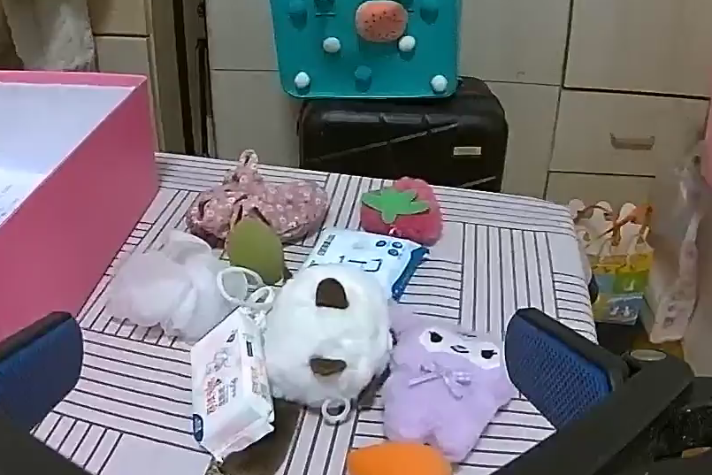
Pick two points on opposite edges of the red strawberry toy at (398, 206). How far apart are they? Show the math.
True size ≈ 6.6 cm
Opposite edges: (361, 198), (442, 217)
Size in the image = √((442 - 361)² + (217 - 198)²) = 83 px
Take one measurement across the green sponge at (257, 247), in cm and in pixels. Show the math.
True size ≈ 4.5 cm
Opposite edges: (229, 231), (284, 263)
Size in the image = √((284 - 229)² + (263 - 231)²) = 64 px
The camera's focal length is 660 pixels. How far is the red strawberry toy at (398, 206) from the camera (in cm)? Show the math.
Distance = focal length · true size / size in the image = 660 · 6.6 / 83 = 52.5 cm
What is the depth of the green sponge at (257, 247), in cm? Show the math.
Distance = focal length · true size / size in the image = 660 · 4.5 / 64 = 46.4 cm
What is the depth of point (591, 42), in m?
1.156
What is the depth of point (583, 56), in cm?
117.2
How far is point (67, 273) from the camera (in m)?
0.420
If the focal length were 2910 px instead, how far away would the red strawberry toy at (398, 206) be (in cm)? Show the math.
Distance = focal length · true size / size in the image = 2910 · 6.6 / 83 = 231.4 cm
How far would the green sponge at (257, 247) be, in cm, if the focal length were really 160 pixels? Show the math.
Distance = focal length · true size / size in the image = 160 · 4.5 / 64 = 11.2 cm
